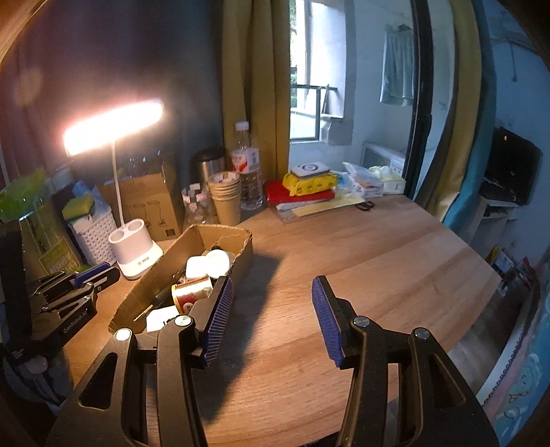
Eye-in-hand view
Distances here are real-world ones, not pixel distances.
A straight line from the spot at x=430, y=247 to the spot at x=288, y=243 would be 0.344 m long.
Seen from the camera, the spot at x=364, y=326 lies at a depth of 0.072 m.
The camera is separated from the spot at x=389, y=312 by 0.287 m.
